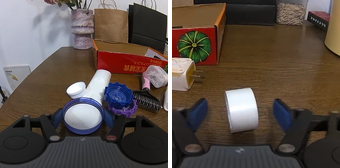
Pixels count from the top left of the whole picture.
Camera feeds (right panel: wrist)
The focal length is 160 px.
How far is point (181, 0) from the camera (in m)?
0.496
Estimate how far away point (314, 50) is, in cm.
33.9
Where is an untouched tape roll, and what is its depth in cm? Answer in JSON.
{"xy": [242, 110], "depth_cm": 14.0}
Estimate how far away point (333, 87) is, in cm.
22.5
